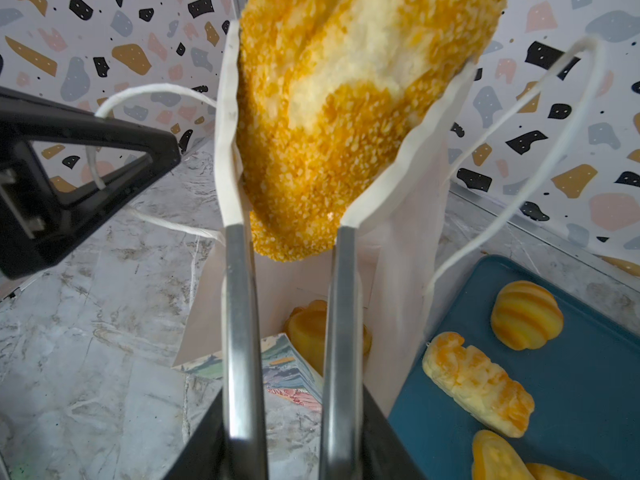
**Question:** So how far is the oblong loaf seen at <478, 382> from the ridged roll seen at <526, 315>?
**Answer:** 10.7 centimetres.

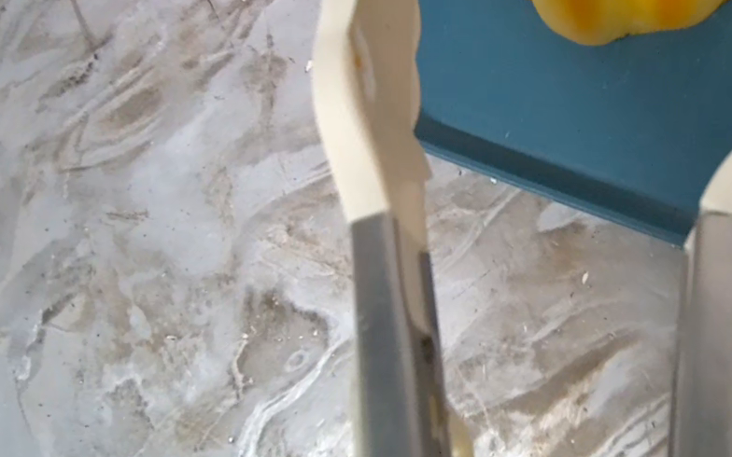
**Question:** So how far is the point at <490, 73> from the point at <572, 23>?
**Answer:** 3.9 centimetres.

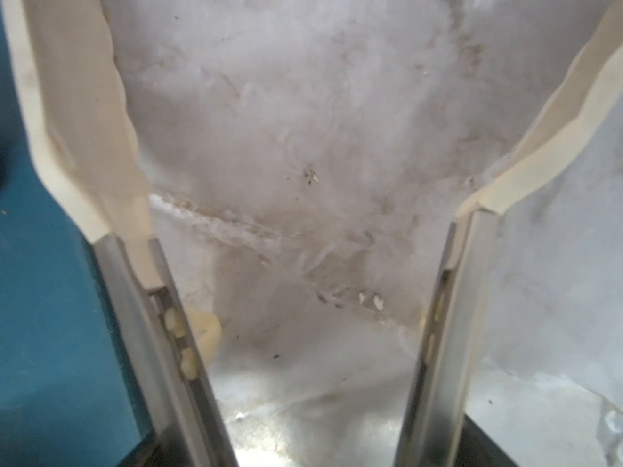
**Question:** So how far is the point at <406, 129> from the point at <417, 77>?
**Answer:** 1.6 centimetres.

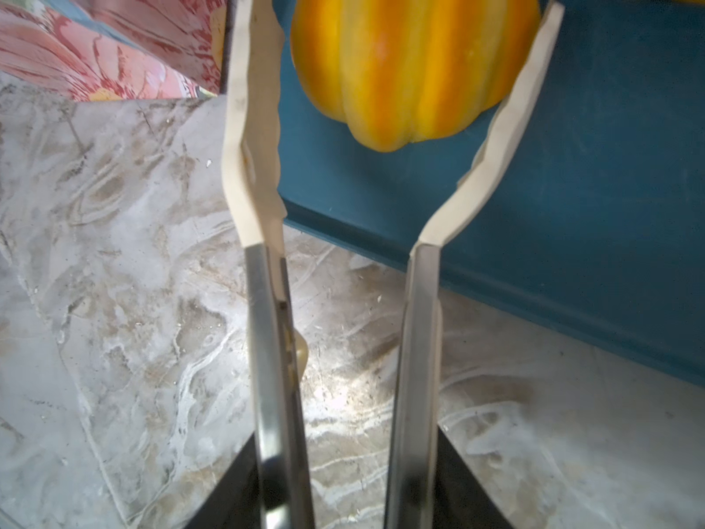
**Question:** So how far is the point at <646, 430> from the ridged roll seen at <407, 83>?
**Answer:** 15.2 centimetres.

